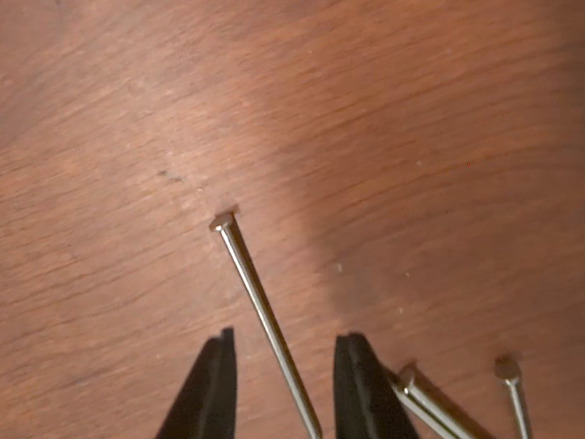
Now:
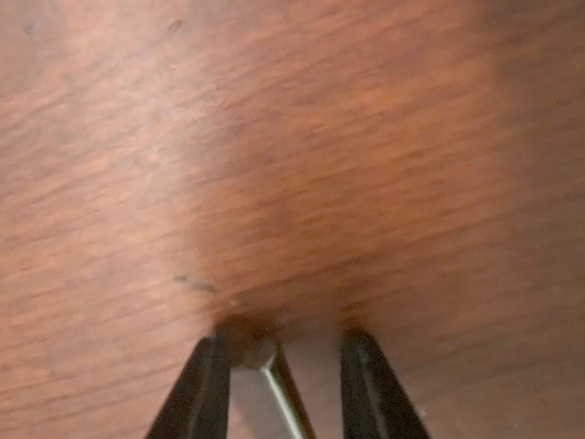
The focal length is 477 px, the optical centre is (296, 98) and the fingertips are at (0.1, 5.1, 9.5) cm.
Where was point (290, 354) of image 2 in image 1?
[242, 226]
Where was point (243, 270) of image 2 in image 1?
[204, 163]
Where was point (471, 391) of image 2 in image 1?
[371, 247]
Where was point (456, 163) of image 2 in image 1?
[341, 74]
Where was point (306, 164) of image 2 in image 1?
[241, 82]
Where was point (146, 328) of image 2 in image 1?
[139, 214]
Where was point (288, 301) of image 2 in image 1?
[236, 185]
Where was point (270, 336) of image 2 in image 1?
[227, 213]
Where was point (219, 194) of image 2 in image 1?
[186, 107]
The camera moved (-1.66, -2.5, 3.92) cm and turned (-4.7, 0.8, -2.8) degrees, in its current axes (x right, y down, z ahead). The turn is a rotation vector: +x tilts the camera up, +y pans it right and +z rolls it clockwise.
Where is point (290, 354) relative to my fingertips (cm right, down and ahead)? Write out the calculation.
Match in image 1: (242, 226)
Lens distortion: small
Corrected for the turn = (242, 226) rotated by (4.7, -0.8, 2.8) degrees = (231, 182)
Disparity in y = 182 − 354 = -172 px
Pixels from centre = 182 − 98 = 84 px
Depth = (focal length × move down − pixels from centre × move ahead) ÷ disparity = (477 × (-2.5) − 84 × 3.92) ÷ (-172) = (-1192.5 − 329.28) ÷ (-172) = -1521.78 ÷ (-172) = 8.8 cm
Right of the camera ≈ -0.1 cm
Down from the camera ≈ 4.4 cm
From the fingertips = (right, down, depth) − fingertips = (-0.1, 4.4, 8.8) − (0.1, 5.1, 9.5) = (-0.2, -0.7, -0.7) cm
Between the fingers? yes
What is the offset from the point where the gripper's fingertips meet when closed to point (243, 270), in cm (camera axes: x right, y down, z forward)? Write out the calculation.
Match in image 1: (204, 163)
Lens distortion: small
Corrected for the turn = (204, 163) rotated by (4.7, -0.8, 2.8) degrees = (196, 119)
Disparity in y = 119 − 270 = -151 px
Pixels from centre = 119 − 98 = 21 px
Depth = (focal length × move down − pixels from centre × move ahead) ÷ disparity = (477 × (-2.5) − 21 × 3.92) ÷ (-151) = (-1192.5 − 82.32) ÷ (-151) = -1274.82 ÷ (-151) = 8.4 cm
Right of the camera ≈ -0.9 cm
Down from the camera ≈ 2.8 cm
From the fingertips = (right, down, depth) − fingertips = (-0.9, 2.8, 8.4) − (0.1, 5.1, 9.5) = (-1.0, -2.3, -1.1) cm
Between the fingers? no
